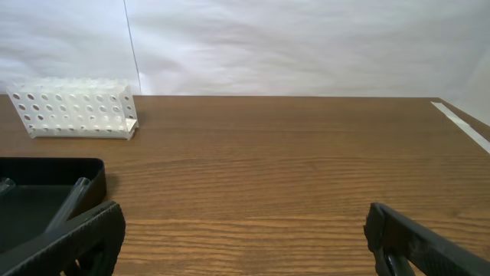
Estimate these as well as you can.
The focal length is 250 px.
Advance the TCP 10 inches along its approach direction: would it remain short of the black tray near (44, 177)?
no
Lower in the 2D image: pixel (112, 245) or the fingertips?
In the 2D image, pixel (112, 245) appears lower than the fingertips.
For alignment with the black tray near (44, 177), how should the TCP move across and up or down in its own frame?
Shift 27.3 centimeters left and 13.0 centimeters down.
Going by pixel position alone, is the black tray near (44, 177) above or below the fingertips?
The black tray near (44, 177) appears above the fingertips in the shot.
